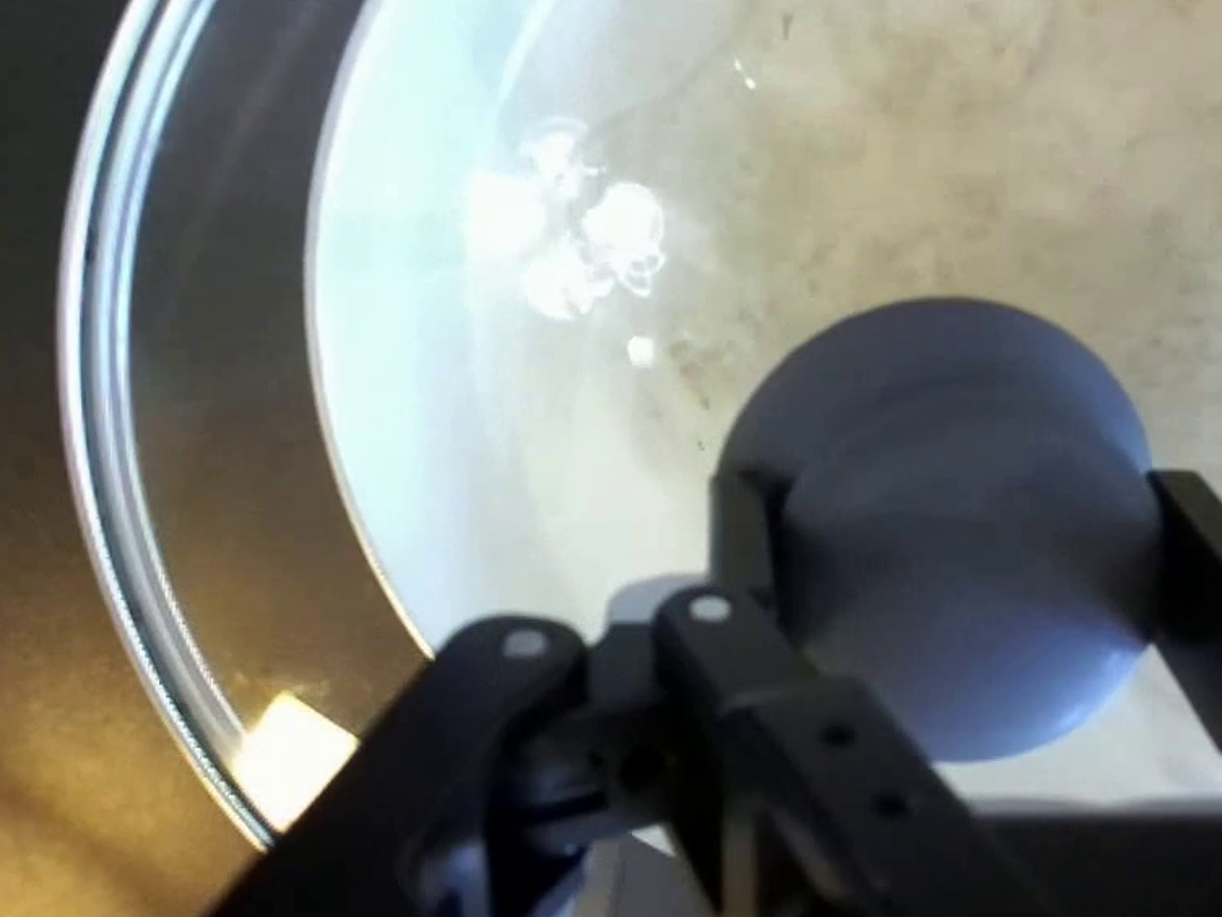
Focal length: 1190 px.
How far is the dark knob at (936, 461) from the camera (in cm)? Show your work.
Physical span ~ 6.1 cm
Edges: (876, 309), (1048, 740)
Apparent span = sqrt((1048 - 876)**2 + (740 - 309)**2) = 464 px
Depth = focal length * physical span / apparent span = 1190 * 6.1 / 464 = 15.6 cm
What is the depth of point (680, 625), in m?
0.122
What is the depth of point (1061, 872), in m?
0.090
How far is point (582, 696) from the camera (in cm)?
11.6
